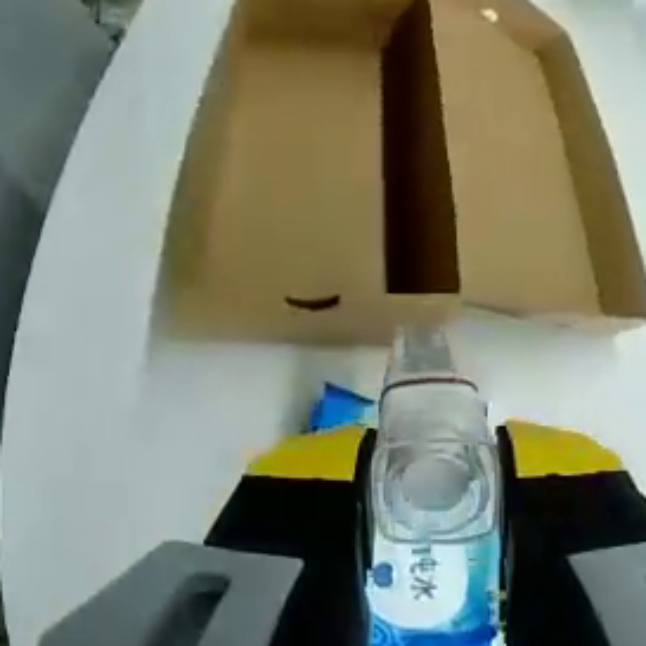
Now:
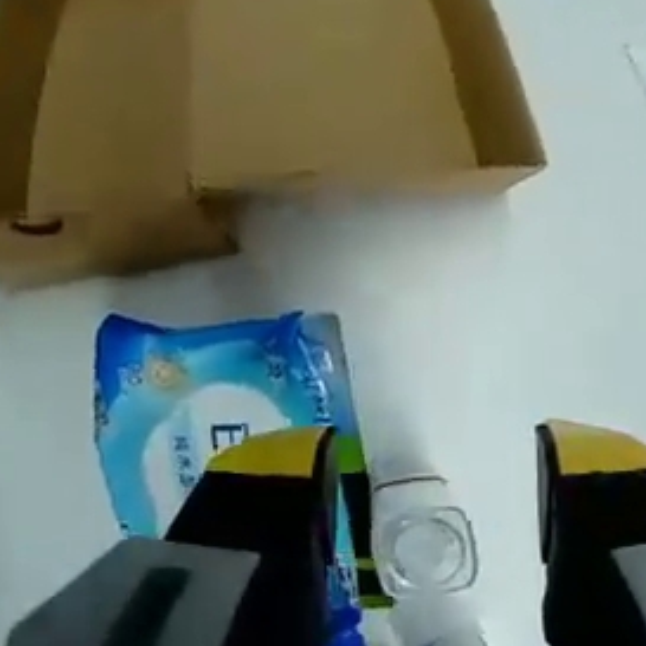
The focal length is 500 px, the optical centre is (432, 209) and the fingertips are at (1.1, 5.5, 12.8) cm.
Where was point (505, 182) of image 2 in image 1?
[621, 327]
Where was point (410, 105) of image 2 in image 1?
[564, 258]
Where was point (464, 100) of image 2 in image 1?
[593, 254]
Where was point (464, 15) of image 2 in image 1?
[601, 190]
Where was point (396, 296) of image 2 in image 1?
[524, 398]
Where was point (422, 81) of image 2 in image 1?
[565, 237]
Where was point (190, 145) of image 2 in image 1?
[458, 273]
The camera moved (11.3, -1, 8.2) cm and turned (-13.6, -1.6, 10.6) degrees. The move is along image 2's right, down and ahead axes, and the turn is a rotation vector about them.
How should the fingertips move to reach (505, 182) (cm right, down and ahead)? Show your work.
In image 1: (621, 327)
Lens distortion: too large to triangulate
Estimated depth ≈ 24.9 cm
Right of the camera = (x − centre x) × depth / focal length = (505 − 432) × 24.9 / 500 = 3.6 cm
Down from the camera = (y − centre y) × depth / focal length = (182 − 209) × 24.9 / 500 = -1.3 cm
From the fingertips = (right, down, depth) − fingertips = (3.6, -1.3, 24.9) − (1.1, 5.5, 12.8) = (2.5, -6.8, 12.1) cm
Would the fingertips close on that exact spot? no
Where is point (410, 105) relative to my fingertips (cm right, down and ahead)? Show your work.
In image 1: (564, 258)
Lens distortion: small
Corrected for the turn = (564, 258) rotated by (13.6, 1.6, -10.6) degrees = (576, 112)
Parallax in x = 576 − 410 = 166 px
Pixels from centre = 576 − 432 = 144 px
Depth = (focal length × move right − pixels from centre × move ahead) / parallax = (500 × 11.3 − 144 × 8.2) / 166 = (5650 − 1180.8) / 166 = 4469.2 / 166 = 26.9 cm
Right of the camera = (x − centre x) × depth / focal length = (410 − 432) × 26.9 / 500 = -1.2 cm
Down from the camera = (y − centre y) × depth / focal length = (105 − 209) × 26.9 / 500 = -5.6 cm
From the fingertips = (right, down, depth) − fingertips = (-1.2, -5.6, 26.9) − (1.1, 5.5, 12.8) = (-2.3, -11.1, 14.1) cm
Would the fingertips close on that exact spot? no
